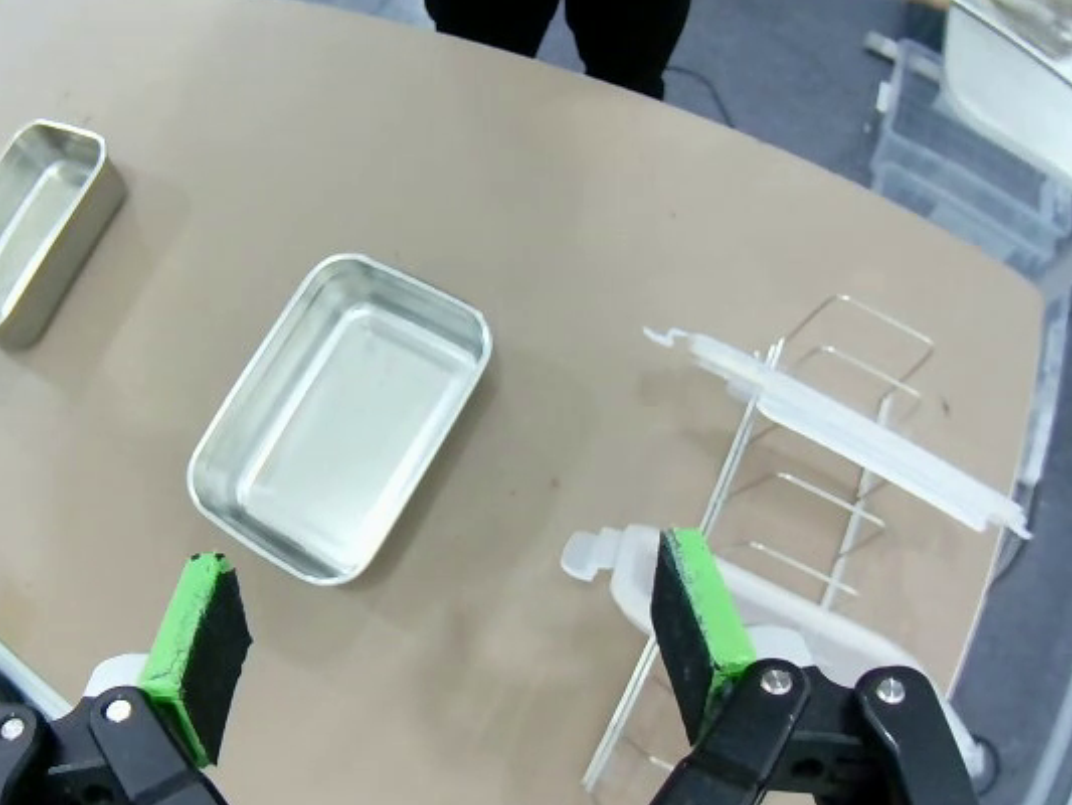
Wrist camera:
**Question:** Is the container seen at (306, 465) more than 20 cm in width?
A) No
B) Yes
**Answer:** A) No

**Question:** Actual length of the container seen at (306, 465), please.
A) 19.6 cm
B) 41.0 cm
C) 85.8 cm
D) 179.7 cm
**Answer:** A) 19.6 cm

**Question:** What is the distance between the camera and the container seen at (306, 465)?
A) 46.8 cm
B) 26.5 cm
**Answer:** A) 46.8 cm

